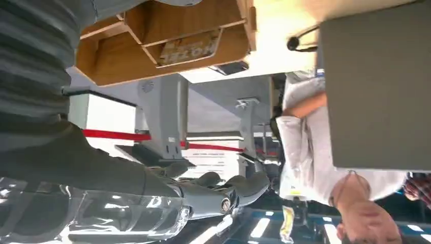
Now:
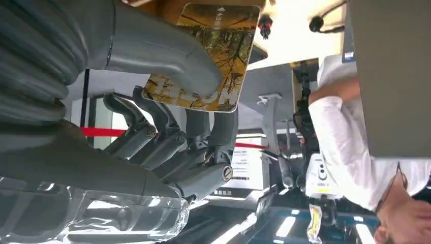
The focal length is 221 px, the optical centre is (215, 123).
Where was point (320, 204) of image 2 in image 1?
[293, 205]
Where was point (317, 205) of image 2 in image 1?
[290, 207]
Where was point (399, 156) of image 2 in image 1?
[355, 167]
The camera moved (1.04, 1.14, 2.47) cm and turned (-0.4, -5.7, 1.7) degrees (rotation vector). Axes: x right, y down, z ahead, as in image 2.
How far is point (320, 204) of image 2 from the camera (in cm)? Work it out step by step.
In image 1: (293, 205)
Lens distortion: small
Corrected for the turn = (293, 205) rotated by (0.4, 5.7, -1.7) degrees = (321, 204)
Parallax in x = 321 - 320 = 1 px, too small to triangulate
Depth by eye ~ 181.3 cm
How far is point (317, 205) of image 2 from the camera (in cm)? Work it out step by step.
In image 1: (290, 207)
Lens distortion: small
Corrected for the turn = (290, 207) rotated by (0.4, 5.7, -1.7) degrees = (318, 206)
Parallax in x = 318 - 317 = 1 px, too small to triangulate
Depth by eye ~ 178.4 cm
